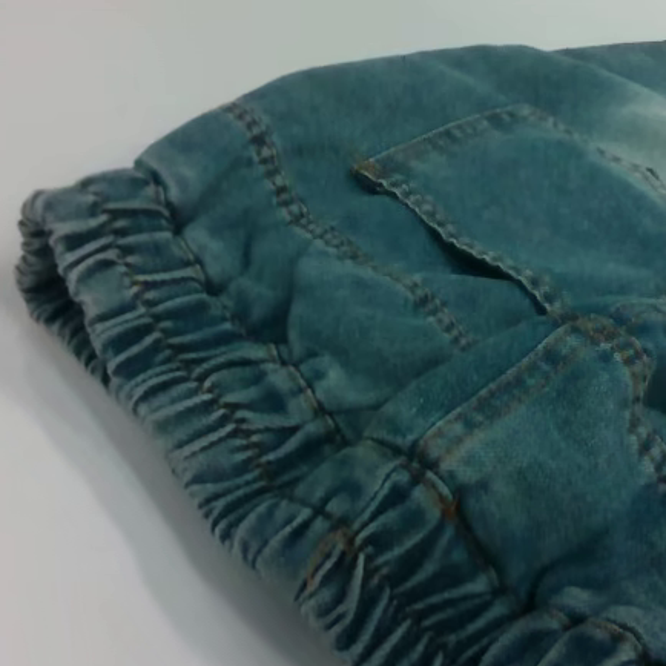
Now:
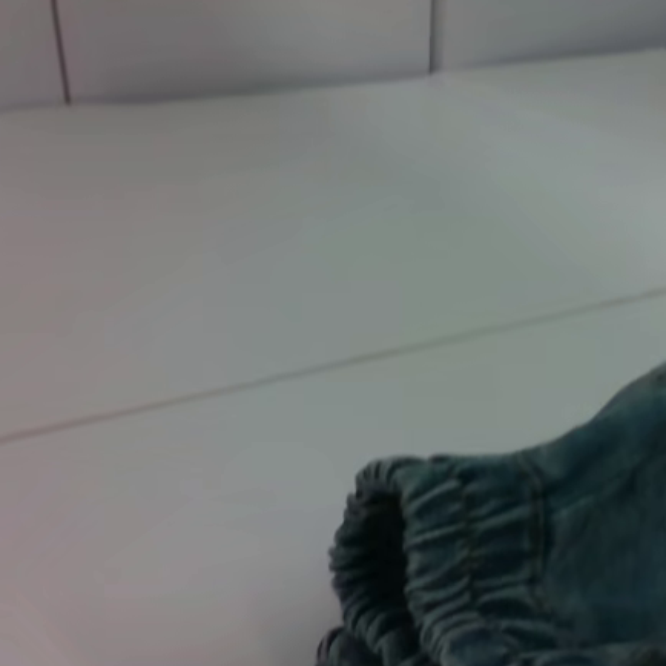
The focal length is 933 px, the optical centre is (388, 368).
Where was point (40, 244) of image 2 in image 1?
out of view
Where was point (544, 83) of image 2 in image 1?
out of view
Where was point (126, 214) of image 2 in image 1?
out of view
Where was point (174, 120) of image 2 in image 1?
out of view
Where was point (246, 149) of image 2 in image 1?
out of view
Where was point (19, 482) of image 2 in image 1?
out of view
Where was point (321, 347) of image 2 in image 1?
out of view
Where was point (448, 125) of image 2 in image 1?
out of view
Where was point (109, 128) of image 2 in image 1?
out of view
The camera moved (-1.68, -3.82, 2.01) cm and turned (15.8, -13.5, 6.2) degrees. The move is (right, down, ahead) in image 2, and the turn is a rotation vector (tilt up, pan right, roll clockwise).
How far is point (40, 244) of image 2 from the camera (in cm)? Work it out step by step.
In image 1: out of view, so can't triangulate
Depth ≈ 58.9 cm
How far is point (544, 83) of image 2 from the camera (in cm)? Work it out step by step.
In image 1: out of view, so can't triangulate
Depth ≈ 103.7 cm
